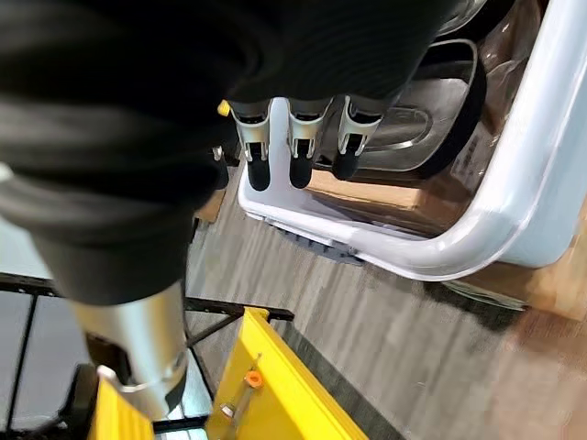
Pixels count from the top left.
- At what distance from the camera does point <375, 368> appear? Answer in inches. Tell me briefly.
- Looking through the camera, point <375, 368> is about 26.9 in away.
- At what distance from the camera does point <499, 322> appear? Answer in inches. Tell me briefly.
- Looking through the camera, point <499, 322> is about 20.5 in away.
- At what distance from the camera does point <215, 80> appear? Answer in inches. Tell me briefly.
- Looking through the camera, point <215, 80> is about 2.1 in away.
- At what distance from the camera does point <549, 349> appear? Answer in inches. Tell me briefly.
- Looking through the camera, point <549, 349> is about 18.1 in away.
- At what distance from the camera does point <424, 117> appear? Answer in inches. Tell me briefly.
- Looking through the camera, point <424, 117> is about 11.4 in away.
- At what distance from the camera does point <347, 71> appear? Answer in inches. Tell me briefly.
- Looking through the camera, point <347, 71> is about 2.8 in away.
